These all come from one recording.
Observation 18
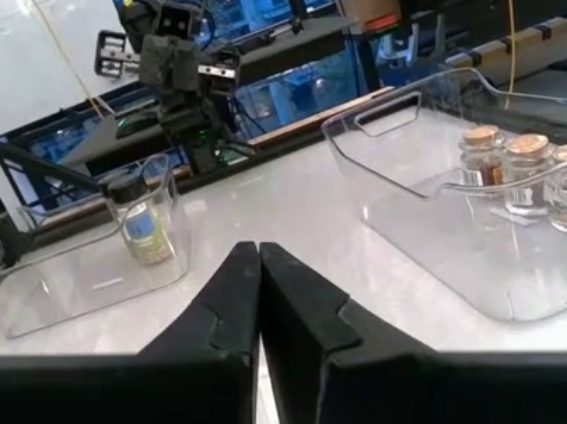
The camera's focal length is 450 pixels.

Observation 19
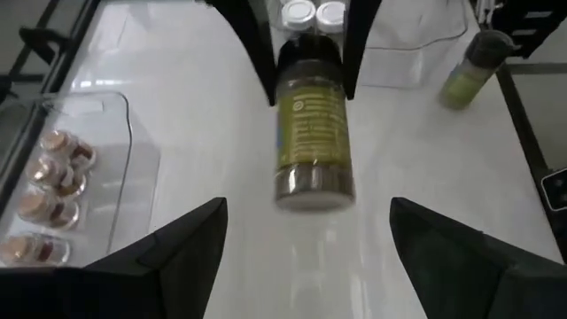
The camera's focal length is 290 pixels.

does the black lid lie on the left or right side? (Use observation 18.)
Left.
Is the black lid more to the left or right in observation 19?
Right.
